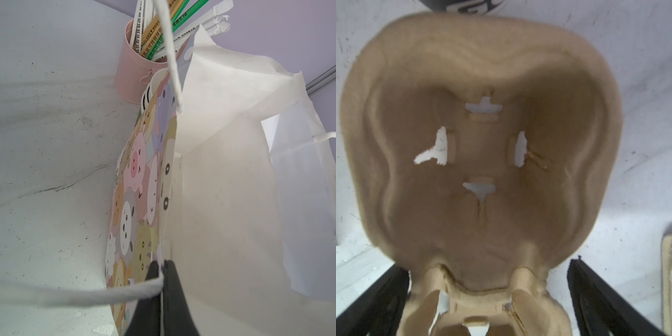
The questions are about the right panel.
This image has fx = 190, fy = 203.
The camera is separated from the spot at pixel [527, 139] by 0.114 m.
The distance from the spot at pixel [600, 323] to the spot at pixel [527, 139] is 0.085 m.
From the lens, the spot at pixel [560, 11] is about 0.101 m away.
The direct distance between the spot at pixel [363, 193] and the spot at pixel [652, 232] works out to 0.172 m.
